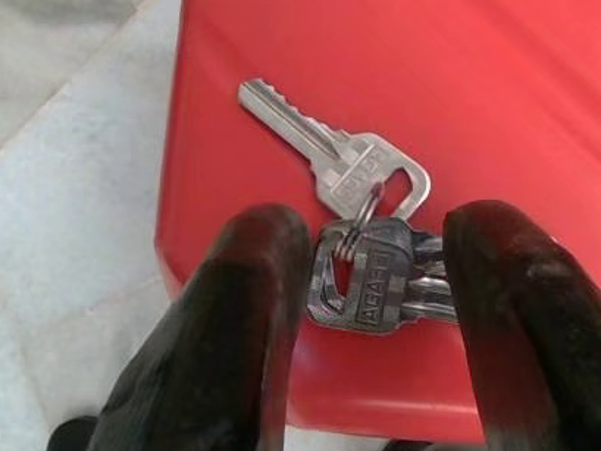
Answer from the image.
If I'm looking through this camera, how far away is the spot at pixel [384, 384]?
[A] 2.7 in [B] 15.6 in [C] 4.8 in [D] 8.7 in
[C]
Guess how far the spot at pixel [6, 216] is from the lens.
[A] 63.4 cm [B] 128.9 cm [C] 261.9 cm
[A]
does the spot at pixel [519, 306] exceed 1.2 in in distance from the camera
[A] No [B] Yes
[B]
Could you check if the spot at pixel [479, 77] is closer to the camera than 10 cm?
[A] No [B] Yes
[A]
